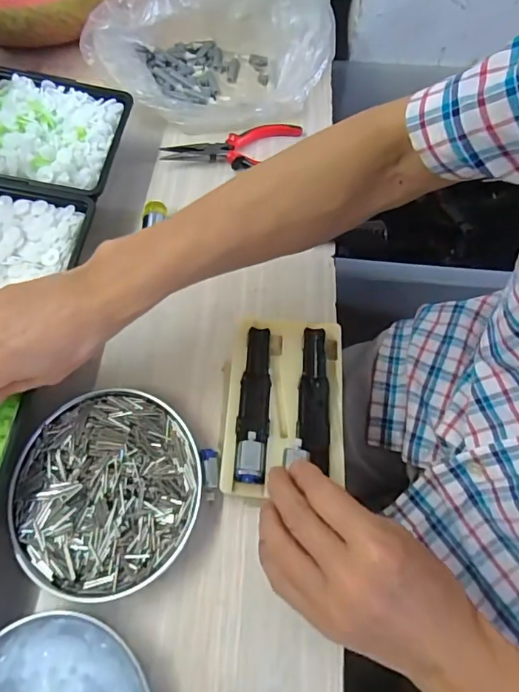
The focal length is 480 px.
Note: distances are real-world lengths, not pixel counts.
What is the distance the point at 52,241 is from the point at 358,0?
1.744 ft

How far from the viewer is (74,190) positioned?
1.355ft

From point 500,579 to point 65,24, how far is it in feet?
2.374

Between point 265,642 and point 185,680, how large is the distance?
0.055m

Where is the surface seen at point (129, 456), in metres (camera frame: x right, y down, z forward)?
(-0.099, 0.077, 0.374)

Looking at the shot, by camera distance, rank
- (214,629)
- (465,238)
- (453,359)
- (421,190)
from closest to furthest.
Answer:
(421,190) → (214,629) → (453,359) → (465,238)

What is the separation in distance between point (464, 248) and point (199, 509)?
23.82 inches

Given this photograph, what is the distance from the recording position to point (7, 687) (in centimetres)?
33.3

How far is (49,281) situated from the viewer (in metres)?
0.323

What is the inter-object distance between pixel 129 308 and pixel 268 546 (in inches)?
6.88

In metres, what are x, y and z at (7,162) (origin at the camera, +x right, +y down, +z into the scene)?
(-0.239, -0.175, 0.409)

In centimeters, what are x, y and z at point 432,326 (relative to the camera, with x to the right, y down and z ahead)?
(17.5, -2.7, 50.4)

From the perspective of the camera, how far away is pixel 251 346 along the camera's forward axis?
16.13 inches

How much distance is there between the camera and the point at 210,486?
0.373 m

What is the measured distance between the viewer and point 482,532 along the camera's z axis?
413 millimetres

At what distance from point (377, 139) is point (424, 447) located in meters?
0.282

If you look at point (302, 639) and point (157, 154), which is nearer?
point (302, 639)

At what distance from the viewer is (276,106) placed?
1.651 feet

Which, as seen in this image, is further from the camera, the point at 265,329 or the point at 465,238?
the point at 465,238

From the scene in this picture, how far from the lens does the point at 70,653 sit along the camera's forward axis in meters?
0.335

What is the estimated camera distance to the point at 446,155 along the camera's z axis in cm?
28.1

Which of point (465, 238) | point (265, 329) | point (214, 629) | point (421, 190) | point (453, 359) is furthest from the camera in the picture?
point (465, 238)

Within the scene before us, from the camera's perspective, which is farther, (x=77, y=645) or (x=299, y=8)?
(x=299, y=8)
